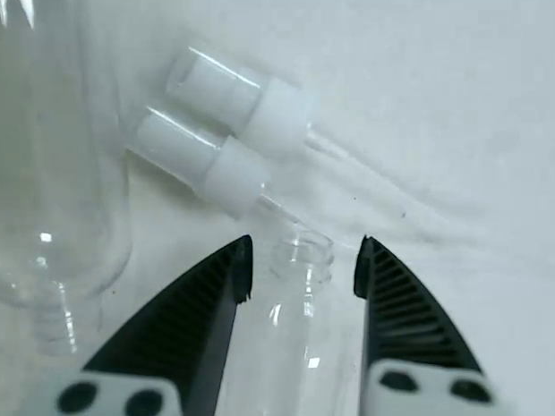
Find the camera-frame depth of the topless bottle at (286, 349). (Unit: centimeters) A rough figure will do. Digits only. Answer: 17
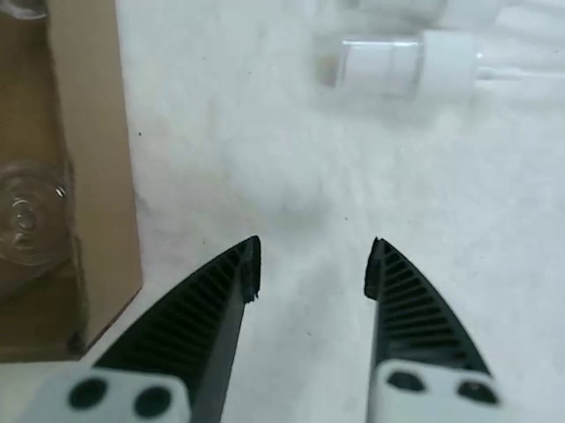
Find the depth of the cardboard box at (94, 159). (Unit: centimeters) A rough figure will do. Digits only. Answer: 10
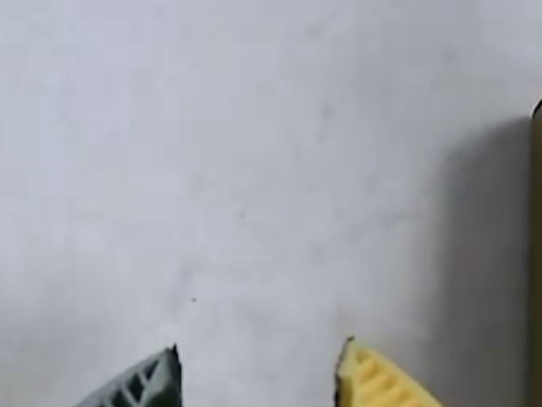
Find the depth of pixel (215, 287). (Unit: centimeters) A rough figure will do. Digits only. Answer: 22
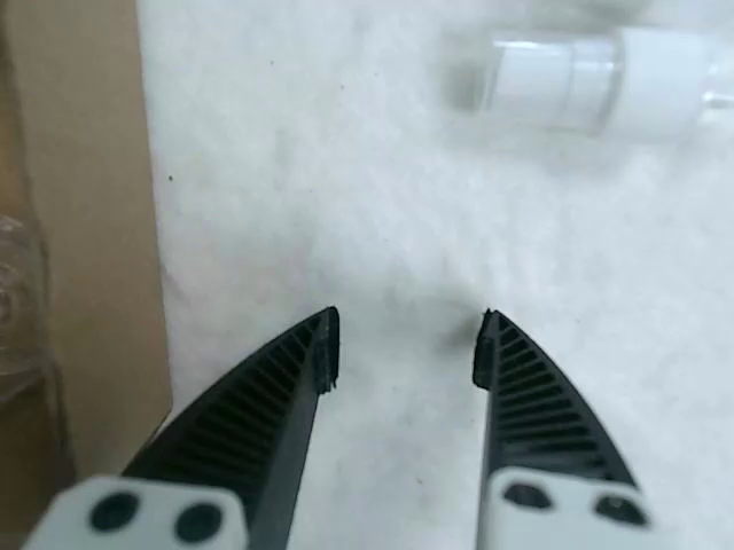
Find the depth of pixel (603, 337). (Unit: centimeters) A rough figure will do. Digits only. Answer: 13
